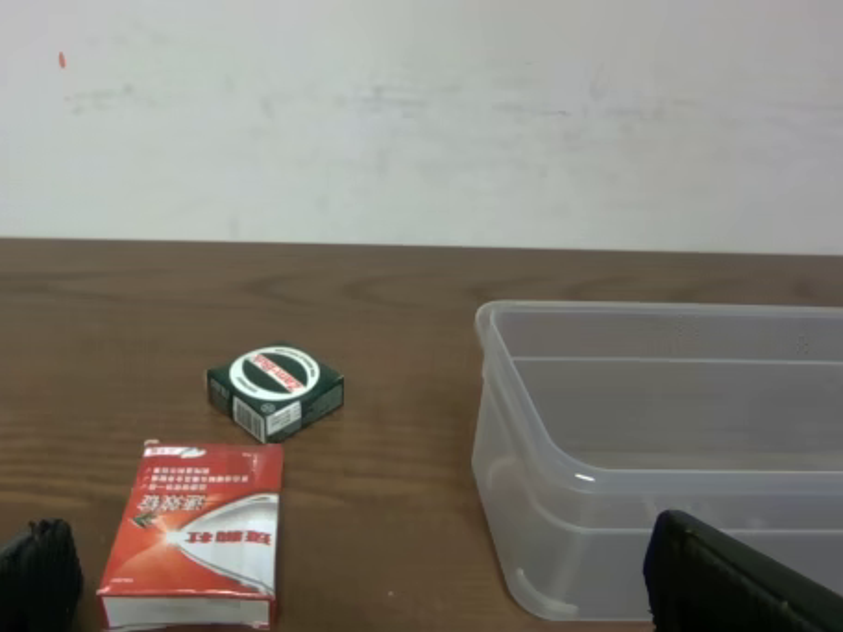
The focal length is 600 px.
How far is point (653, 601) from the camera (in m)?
0.10
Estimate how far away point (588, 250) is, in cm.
63.9
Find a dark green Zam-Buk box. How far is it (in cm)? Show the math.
Position in the image: (276, 388)
Edge pixels: (228, 413), (328, 366)
Size in the image = √((328 - 228)² + (413 - 366)²) = 110 px
Real size ≈ 6.8 cm
Depth = focal length × real size / size in the image = 600 × 6.8 / 110 = 37.1 cm
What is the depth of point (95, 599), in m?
0.27
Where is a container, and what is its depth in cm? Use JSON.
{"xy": [736, 414], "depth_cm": 34.7}
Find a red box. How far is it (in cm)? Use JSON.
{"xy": [189, 570], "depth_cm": 24.8}
